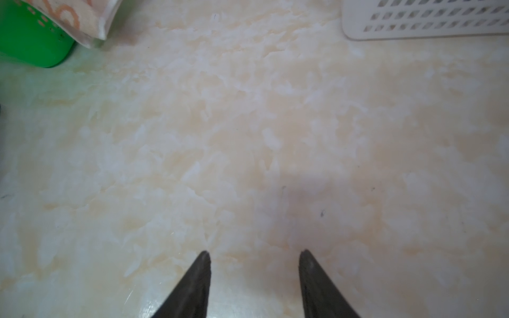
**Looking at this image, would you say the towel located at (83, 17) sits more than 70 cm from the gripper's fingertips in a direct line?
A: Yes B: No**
B

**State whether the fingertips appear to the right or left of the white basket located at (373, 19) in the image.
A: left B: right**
A

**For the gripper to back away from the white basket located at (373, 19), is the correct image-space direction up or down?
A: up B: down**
B

